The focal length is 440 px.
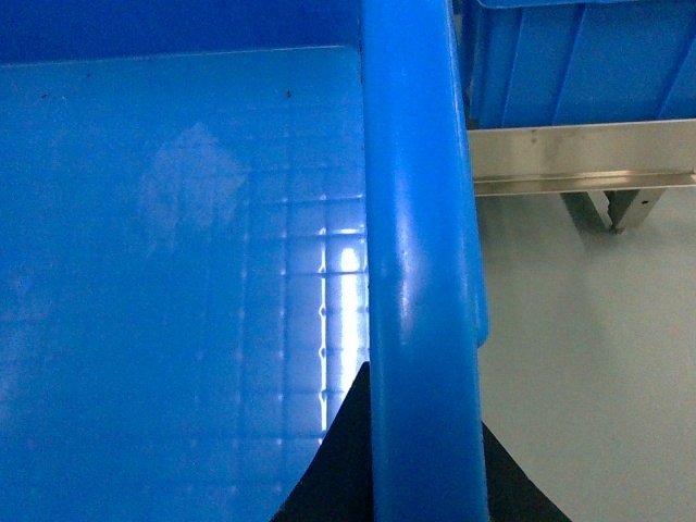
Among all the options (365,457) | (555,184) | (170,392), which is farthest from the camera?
(555,184)

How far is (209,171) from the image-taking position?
25.6 cm

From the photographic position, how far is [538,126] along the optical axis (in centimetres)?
58.0

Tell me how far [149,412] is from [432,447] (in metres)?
0.19

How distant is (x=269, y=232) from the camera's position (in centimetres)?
24.0

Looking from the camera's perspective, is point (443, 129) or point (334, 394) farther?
point (334, 394)

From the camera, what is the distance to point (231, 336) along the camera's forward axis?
8.70 inches

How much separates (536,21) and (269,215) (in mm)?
413

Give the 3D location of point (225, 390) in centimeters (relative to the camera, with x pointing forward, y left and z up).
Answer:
(21.4, 6.4, -5.9)

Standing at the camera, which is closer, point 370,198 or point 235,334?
point 370,198

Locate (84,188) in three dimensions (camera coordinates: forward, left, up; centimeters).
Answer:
(26.3, 16.4, 5.0)

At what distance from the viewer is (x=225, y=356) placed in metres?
0.22

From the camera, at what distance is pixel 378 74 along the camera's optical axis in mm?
78

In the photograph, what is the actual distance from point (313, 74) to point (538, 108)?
395 mm

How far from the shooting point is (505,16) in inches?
18.53

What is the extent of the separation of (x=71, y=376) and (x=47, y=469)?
4.6 centimetres

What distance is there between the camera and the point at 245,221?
24.3 cm

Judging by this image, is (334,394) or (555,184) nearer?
(334,394)

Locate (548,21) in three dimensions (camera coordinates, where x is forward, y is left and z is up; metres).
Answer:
(0.471, -0.210, 0.272)

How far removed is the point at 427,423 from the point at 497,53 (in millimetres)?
545

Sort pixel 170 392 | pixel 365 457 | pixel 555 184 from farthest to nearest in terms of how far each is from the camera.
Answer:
1. pixel 555 184
2. pixel 170 392
3. pixel 365 457

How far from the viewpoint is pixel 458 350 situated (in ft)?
0.21

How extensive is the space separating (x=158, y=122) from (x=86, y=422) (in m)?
0.18
